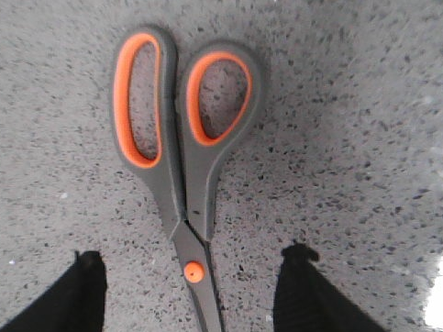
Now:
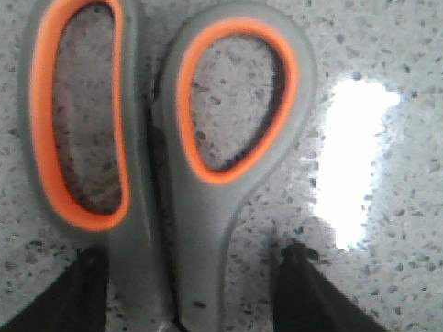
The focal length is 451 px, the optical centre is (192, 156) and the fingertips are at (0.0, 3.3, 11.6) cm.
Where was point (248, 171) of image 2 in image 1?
[225, 138]
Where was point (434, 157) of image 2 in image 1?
[345, 138]
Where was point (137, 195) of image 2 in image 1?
[165, 150]
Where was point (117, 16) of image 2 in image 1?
[157, 50]
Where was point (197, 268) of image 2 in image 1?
[197, 192]
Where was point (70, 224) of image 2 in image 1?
[132, 163]
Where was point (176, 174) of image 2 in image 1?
[185, 139]
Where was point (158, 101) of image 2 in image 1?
[178, 97]
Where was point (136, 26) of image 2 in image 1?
[167, 56]
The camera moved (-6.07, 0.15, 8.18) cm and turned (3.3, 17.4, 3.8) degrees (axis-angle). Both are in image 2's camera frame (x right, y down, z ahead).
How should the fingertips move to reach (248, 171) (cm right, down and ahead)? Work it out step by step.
Match in image 1: (225, 138)
Lens distortion: small
Without the rotation = (225, 138) rotated by (-3.3, -17.4, -3.8) degrees = (86, 166)
Shift in x = 86 − 248 = -162 px
Pixels from centre = 86 − 192 = -106 px
Depth = (focal length × move right − pixels from centre × move ahead) ÷ shift = (451 × (-6.07) − (-106) × 8.18) ÷ (-162) = (-2737.57 − (-867.08)) ÷ (-162) = -1870.49 ÷ (-162) = 11.5 cm
Right of the camera = (x − centre x) × depth ÷ focal length = (248 − 192) × 11.5 ÷ 451 = 1.4 cm
Down from the camera = (y − centre y) × depth ÷ focal length = (171 − 156) × 11.5 ÷ 451 = 0.4 cm
From the fingertips = (right, down, depth) − fingertips = (1.4, 0.4, 11.5) − (0.0, 3.3, 11.6) = (1.4, -2.9, -0.1) cm
Between the fingers? no
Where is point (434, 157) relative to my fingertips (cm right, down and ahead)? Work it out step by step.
Match in image 1: (345, 138)
Lens distortion: small
Without the rotation = (345, 138) rotated by (-3.3, -17.4, -3.8) degrees = (202, 159)
Shift in x = 202 − 434 = -232 px
Pixels from centre = 202 − 192 = 10 px
Depth = (focal length × move right − pixels from centre × move ahead) ÷ shift = (451 × (-6.07) − 10 × 8.18) ÷ (-232) = (-2737.57 − 81.8) ÷ (-232) = -2819.37 ÷ (-232) = 12.2 cm
Right of the camera = (x − centre x) × depth ÷ focal length = (434 − 192) × 12.2 ÷ 451 = 6.5 cm
Down from the camera = (y − centre y) × depth ÷ focal length = (157 − 156) × 12.2 ÷ 451 = 0.0 cm
From the fingertips = (right, down, depth) − fingertips = (6.5, 0.0, 12.2) − (0.0, 3.3, 11.6) = (6.5, -3.3, 0.6) cm
Between the fingers? no
